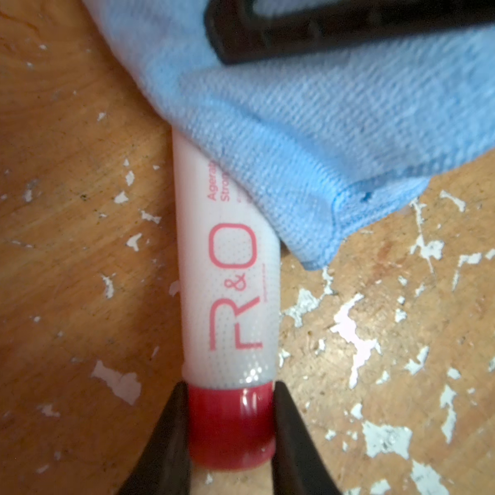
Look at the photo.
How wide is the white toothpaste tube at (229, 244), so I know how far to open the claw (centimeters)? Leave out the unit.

3.1

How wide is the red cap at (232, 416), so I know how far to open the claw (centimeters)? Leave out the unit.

2.3

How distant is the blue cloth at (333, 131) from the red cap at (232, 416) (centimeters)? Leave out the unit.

8.1

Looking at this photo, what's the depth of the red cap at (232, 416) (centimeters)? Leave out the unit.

7.7

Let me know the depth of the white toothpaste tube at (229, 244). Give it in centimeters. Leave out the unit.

8.4

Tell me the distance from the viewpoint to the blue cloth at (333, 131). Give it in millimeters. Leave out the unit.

79

